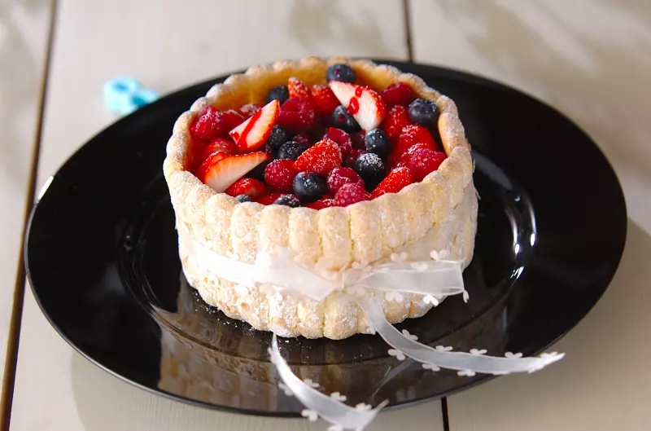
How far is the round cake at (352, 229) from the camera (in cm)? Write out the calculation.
Endpoints: (170, 199), (477, 199)
Real size ~ 15.6 cm
Apparent size = 477 - 170 = 307 px
Focal length ~ 2160 px
Distance from the camera = focal length * real size / apparent size = 2160 * 15.6 / 307 = 109.8 cm
